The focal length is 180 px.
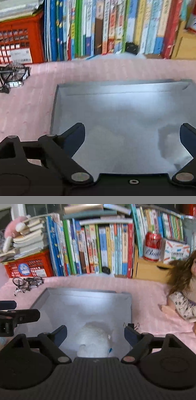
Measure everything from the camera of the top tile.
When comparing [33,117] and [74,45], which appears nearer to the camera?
[33,117]

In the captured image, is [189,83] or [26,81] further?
[26,81]

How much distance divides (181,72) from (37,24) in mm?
393

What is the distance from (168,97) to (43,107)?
26.3 cm

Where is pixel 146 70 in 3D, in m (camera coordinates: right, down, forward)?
(0.126, -0.074, 0.452)

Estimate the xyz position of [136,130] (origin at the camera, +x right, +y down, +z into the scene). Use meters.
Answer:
(0.068, 0.059, 0.308)

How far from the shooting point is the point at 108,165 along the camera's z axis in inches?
10.33

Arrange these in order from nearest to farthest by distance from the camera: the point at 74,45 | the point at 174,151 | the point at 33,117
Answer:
the point at 174,151
the point at 33,117
the point at 74,45

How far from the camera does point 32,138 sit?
11.78 inches

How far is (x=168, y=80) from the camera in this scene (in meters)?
0.374

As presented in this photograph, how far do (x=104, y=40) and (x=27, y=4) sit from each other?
23.5 cm

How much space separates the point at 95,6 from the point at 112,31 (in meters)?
0.094

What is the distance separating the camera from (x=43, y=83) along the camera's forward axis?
1.322 ft

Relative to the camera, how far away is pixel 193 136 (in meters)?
0.107

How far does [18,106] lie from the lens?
351mm

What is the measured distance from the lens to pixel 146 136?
29.9 centimetres

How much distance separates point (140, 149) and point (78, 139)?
0.183m

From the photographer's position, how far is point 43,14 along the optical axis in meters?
0.385

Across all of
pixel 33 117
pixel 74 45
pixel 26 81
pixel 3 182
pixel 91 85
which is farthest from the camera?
pixel 74 45

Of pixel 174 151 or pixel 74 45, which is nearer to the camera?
pixel 174 151

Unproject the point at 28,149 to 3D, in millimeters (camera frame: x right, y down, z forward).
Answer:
(-40, 29, 91)

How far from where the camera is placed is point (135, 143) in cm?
29.0

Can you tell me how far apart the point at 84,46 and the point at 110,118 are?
244 mm
